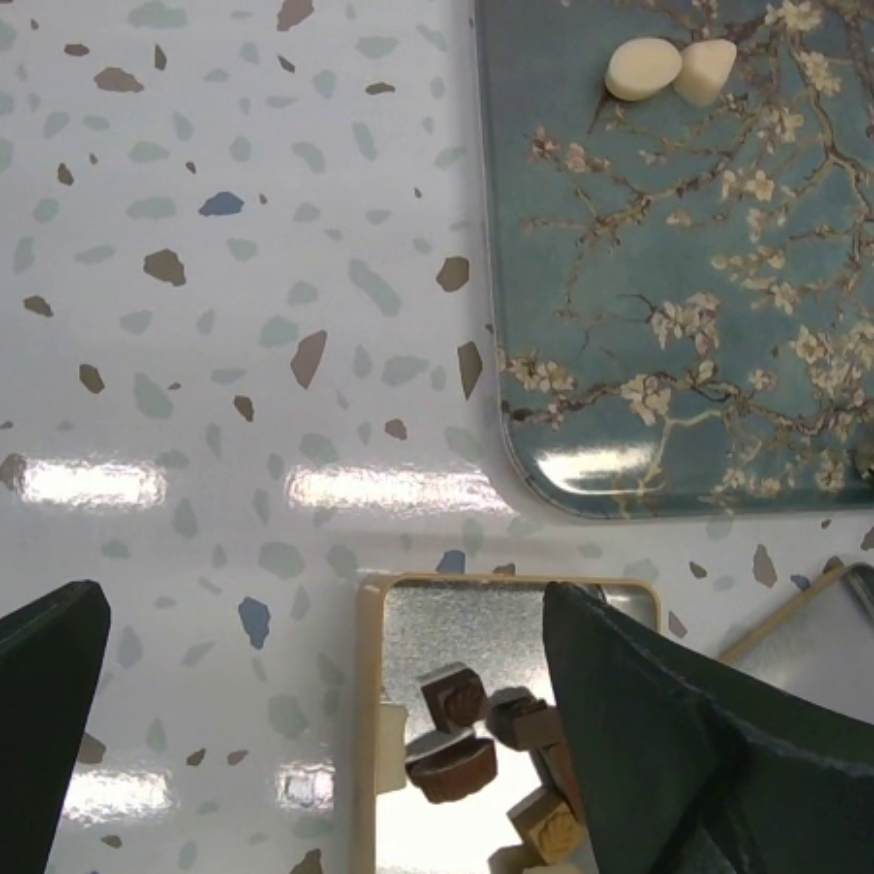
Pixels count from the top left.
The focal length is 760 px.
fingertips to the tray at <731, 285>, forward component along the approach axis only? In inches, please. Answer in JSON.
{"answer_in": 9.1}
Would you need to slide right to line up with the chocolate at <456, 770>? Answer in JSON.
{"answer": true}
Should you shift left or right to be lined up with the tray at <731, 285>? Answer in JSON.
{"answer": "right"}
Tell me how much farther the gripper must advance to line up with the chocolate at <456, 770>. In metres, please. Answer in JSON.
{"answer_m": 0.031}
